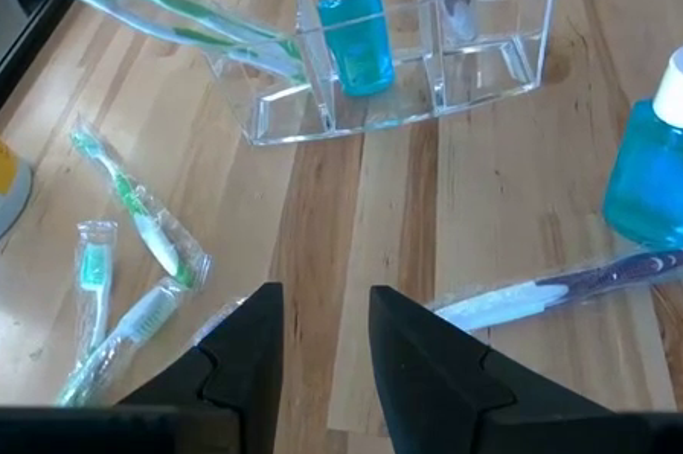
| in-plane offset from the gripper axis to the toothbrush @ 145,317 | left 9.0 centimeters / down 9.4 centimeters |
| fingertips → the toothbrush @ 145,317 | 20.5 centimeters |
